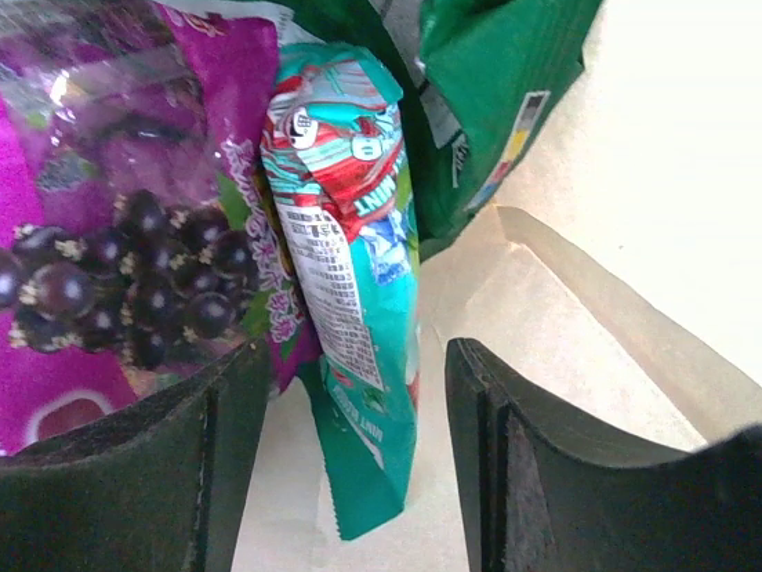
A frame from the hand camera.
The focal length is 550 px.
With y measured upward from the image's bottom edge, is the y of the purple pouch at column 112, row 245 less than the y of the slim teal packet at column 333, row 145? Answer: yes
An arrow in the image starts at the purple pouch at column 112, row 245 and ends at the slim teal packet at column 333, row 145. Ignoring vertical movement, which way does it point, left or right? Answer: right
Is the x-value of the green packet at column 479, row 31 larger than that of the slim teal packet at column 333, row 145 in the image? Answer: yes
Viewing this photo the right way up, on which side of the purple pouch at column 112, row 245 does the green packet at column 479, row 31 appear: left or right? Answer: right
